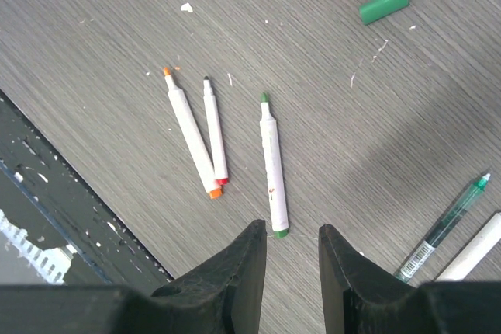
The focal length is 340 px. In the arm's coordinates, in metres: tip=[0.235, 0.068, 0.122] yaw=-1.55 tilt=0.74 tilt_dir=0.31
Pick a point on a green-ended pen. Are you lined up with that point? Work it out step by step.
Green-ended pen: at (467, 200)
Spot straight below the gripper: (331, 190)
Gap right in the picture ~ 0.095 m
Gap up in the picture ~ -0.002 m
Picture right, in the arm's axes = (cos(yaw), sin(yaw)) = (cos(-1.55), sin(-1.55)) = (0.021, -1.000)
Picture up, in the arm's axes = (-sin(yaw), cos(yaw)) = (1.000, 0.021)
Move = gap right * picture right + gap up * picture up = 0.095 * (0.021, -1.000) + (-0.002) * (1.000, 0.021) = (0.000, -0.095) m
New position = tip + move = (0.235, 0.068) + (0.000, -0.095) = (0.235, -0.027) m
Distance to move = sqrt(0.000**2 + (-0.095)**2) = 0.095 m
Lined up (within 0.02 m)? 0.095 >= 0.02, so no
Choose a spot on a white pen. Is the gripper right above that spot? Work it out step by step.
White pen: at (177, 95)
Spot straight below the gripper: (331, 190)
Gap right in the picture ~ -0.123 m
Gap up in the picture ~ 0.074 m
Picture right, in the arm's axes = (cos(yaw), sin(yaw)) = (cos(-1.55), sin(-1.55)) = (0.021, -1.000)
Picture up, in the arm's axes = (-sin(yaw), cos(yaw)) = (1.000, 0.021)
Move = gap right * picture right + gap up * picture up = -0.123 * (0.021, -1.000) + 0.074 * (1.000, 0.021) = (0.071, 0.125) m
New position = tip + move = (0.235, 0.068) + (0.071, 0.125) = (0.306, 0.193) m
Distance to move = sqrt(0.071**2 + 0.125**2) = 0.144 m
Lined up (within 0.02 m)? 0.144 >= 0.02, so no
